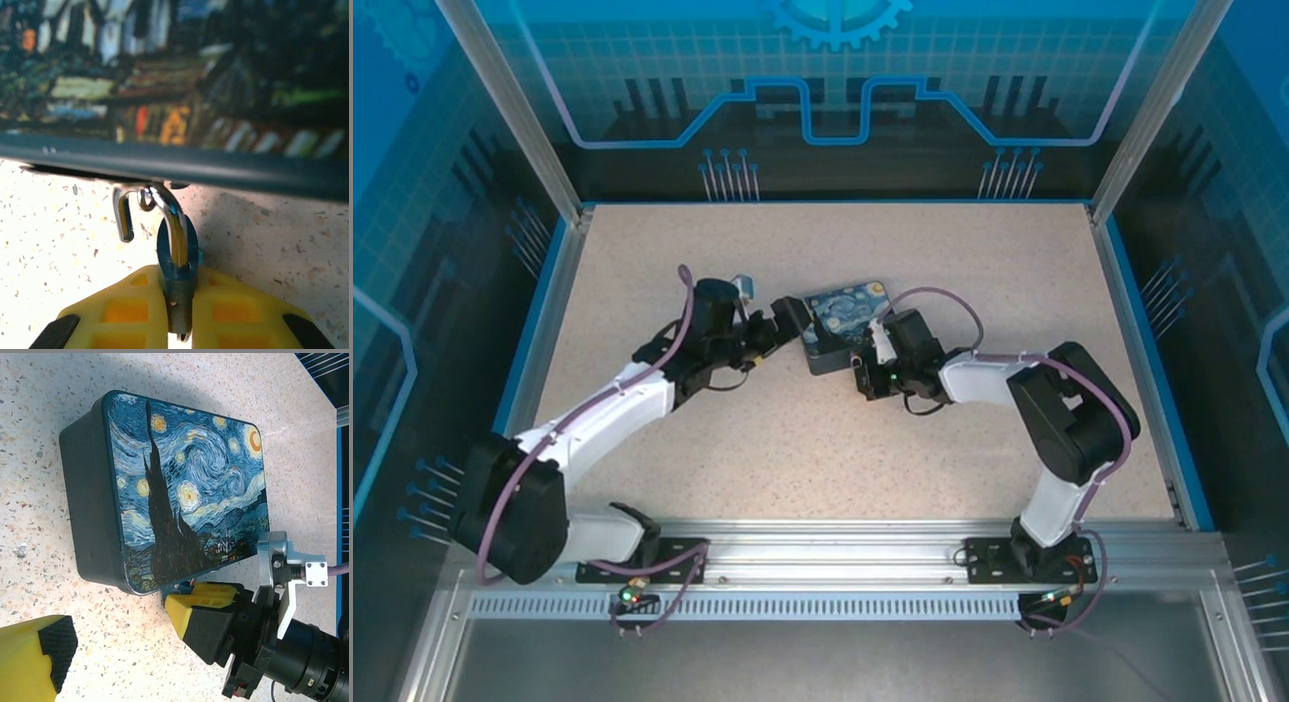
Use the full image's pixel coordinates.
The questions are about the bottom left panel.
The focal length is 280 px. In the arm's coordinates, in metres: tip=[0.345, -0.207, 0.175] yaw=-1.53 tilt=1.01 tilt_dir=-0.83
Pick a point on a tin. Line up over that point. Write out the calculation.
Tin: pixel (187, 491)
Going straight down, the gripper lands at: (35, 590)
Gap right in the picture: about 0.072 m
Gap up in the picture: about 0.072 m
Picture right, in the arm's axes = (cos(yaw), sin(yaw)) = (cos(-1.53), sin(-1.53)) = (0.041, -0.999)
Picture up, in the arm's axes = (-sin(yaw), cos(yaw)) = (0.999, 0.041)
Move = gap right * picture right + gap up * picture up = 0.072 * (0.041, -0.999) + 0.072 * (0.999, 0.041) = (0.075, -0.069) m
Goal = tip + move = (0.345, -0.207) + (0.075, -0.069) = (0.420, -0.276) m
Length of the move = sqrt(0.075^2 + (-0.069)^2) = 0.102 m
Lined up to begin with (within 0.02 m)? 0.102 >= 0.02, so no
